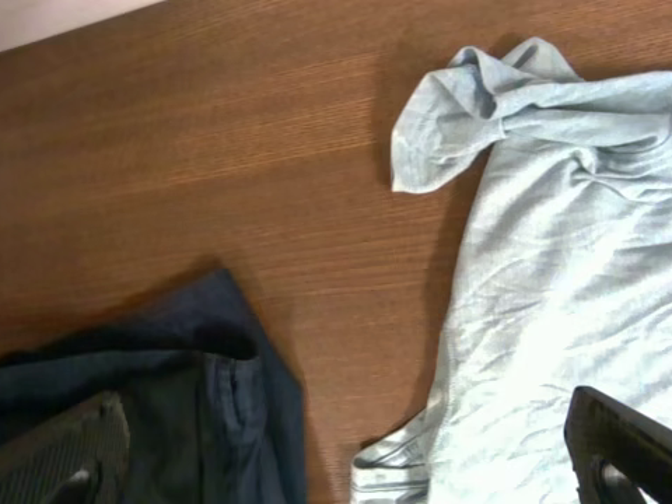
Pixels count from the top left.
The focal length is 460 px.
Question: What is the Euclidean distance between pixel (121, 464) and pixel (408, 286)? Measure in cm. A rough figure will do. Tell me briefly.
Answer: Pixel (408, 286) lies at a distance from pixel (121, 464) of about 24 cm.

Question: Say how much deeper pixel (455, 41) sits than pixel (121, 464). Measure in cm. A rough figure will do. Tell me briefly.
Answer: Pixel (455, 41) is more remote from the camera than pixel (121, 464) by 21 cm.

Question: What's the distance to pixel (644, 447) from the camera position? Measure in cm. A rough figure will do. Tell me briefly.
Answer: The z-distance from the camera to pixel (644, 447) is 7 cm.

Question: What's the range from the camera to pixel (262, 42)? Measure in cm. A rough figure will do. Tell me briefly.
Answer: From the lens, pixel (262, 42) is about 34 cm away.

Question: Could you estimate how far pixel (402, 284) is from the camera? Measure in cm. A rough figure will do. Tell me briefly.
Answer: The distance between the lens and pixel (402, 284) is 32 cm.

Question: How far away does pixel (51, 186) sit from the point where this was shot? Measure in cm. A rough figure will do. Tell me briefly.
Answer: Along the camera's viewing axis, pixel (51, 186) is 39 cm out.

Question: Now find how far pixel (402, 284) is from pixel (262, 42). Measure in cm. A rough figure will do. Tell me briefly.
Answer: The Euclidean distance from pixel (262, 42) to pixel (402, 284) measures 21 cm.

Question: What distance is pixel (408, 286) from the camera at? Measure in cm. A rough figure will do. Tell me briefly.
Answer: The estimated depth of pixel (408, 286) from the camera is 32 cm.

